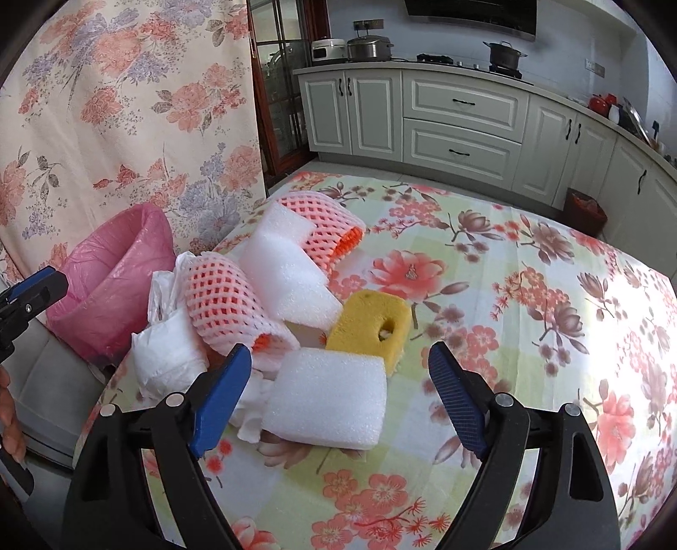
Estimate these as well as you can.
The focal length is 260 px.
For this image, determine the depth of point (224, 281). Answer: ~0.181m
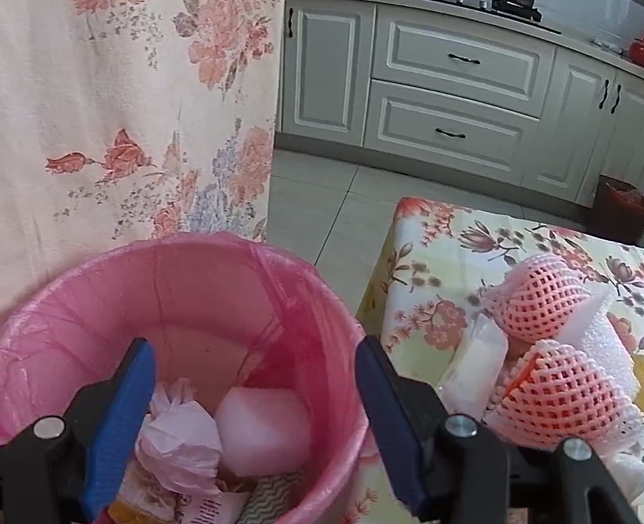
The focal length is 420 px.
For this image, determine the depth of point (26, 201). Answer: ~0.236m
